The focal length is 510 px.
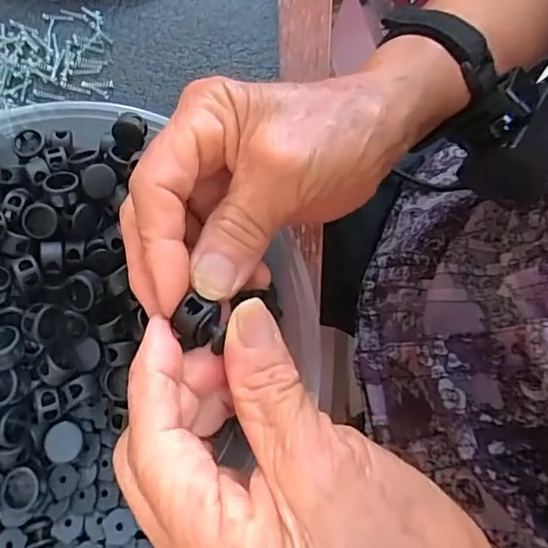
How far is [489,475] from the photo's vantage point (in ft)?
1.049

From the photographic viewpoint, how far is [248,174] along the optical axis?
183 mm

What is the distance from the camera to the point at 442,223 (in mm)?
379

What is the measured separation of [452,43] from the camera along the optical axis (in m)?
0.239

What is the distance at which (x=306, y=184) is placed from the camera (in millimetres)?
181

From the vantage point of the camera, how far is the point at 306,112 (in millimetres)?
183

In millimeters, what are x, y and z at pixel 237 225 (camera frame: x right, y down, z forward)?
(-14, -19, 188)

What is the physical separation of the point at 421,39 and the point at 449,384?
0.635 ft

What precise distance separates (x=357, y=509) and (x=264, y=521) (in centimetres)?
2.5

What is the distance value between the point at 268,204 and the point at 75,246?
0.109 metres

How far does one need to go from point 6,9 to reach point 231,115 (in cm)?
22.0

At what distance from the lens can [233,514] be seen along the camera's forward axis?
144 mm

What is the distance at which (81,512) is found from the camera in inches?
9.37

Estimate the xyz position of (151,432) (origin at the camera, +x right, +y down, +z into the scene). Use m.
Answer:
(-0.036, 0.043, 0.152)

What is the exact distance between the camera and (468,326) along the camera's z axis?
332 mm

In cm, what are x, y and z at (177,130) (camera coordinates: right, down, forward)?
(-3.6, -5.3, 17.7)

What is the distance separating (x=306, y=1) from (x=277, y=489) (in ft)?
1.023

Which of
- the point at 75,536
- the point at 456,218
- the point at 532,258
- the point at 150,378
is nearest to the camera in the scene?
the point at 150,378

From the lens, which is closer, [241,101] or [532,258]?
[241,101]

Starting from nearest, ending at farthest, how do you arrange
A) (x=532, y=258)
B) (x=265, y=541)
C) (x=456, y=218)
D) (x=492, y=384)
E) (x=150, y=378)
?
(x=265, y=541)
(x=150, y=378)
(x=532, y=258)
(x=492, y=384)
(x=456, y=218)

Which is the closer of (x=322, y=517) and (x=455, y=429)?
(x=322, y=517)

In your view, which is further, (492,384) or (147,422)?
(492,384)

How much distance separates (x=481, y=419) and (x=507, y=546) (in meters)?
0.070
